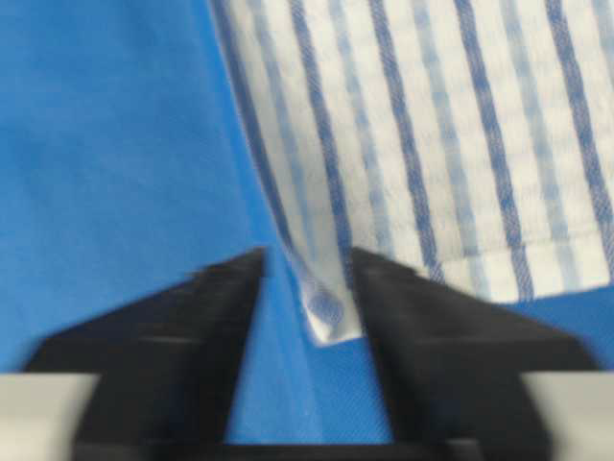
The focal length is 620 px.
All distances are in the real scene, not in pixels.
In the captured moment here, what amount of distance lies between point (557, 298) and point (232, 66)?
139mm

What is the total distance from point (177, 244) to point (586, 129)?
0.147 metres

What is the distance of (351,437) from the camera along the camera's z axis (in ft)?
0.724

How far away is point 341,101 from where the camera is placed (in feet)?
0.713

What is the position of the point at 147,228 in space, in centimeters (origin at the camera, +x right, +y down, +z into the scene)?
(-6.0, -0.4, 23.9)

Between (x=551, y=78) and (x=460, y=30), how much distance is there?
3.3 centimetres

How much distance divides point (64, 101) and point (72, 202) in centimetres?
4.0

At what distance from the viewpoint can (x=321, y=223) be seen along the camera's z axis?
221 millimetres

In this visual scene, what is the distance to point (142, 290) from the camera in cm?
24.0

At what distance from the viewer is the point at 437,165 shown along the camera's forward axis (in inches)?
8.22

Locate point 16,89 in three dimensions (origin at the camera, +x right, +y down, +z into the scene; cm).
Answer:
(-11.7, -6.1, 25.4)

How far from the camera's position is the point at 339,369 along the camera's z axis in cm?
22.1

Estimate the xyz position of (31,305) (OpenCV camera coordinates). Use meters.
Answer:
(-0.110, 0.027, 0.252)

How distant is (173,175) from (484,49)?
0.119 m

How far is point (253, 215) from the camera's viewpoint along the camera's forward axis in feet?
0.748

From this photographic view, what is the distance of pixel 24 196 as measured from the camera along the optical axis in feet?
0.830

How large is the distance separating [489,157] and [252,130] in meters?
0.084

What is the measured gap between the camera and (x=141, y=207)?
0.239 meters
